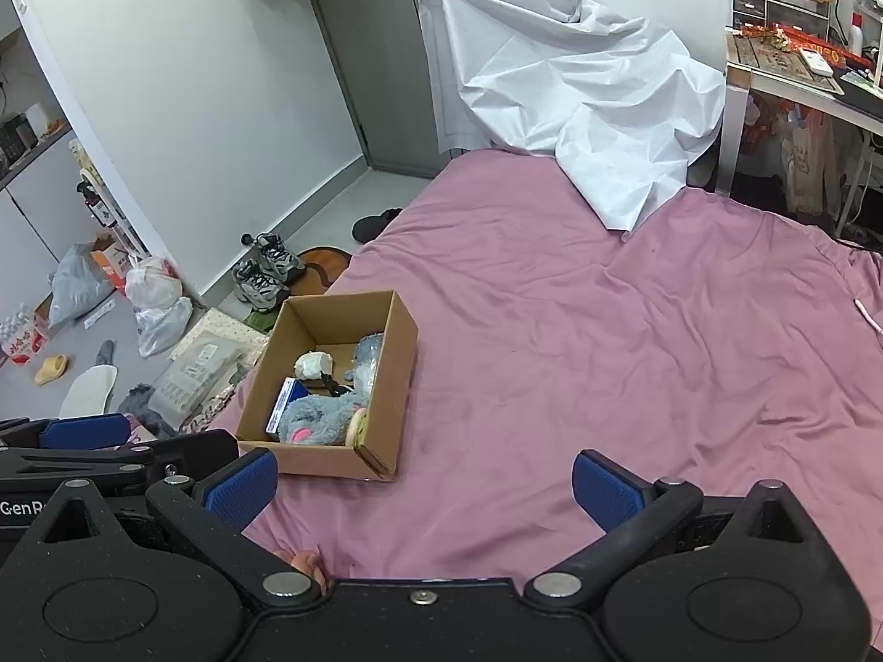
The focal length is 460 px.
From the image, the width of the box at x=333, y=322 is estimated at 0.179m.
